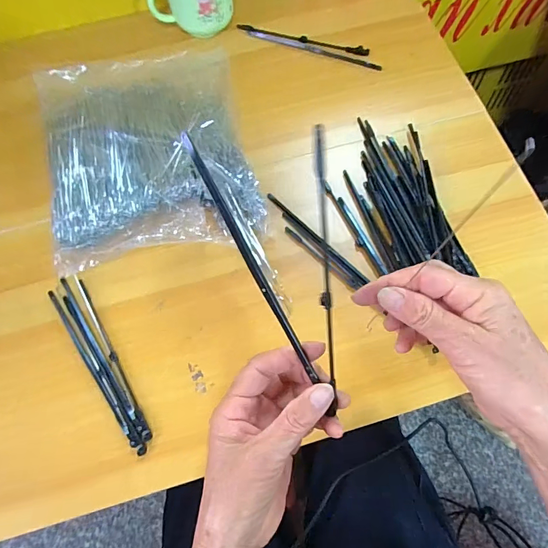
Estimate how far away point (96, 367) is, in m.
0.352
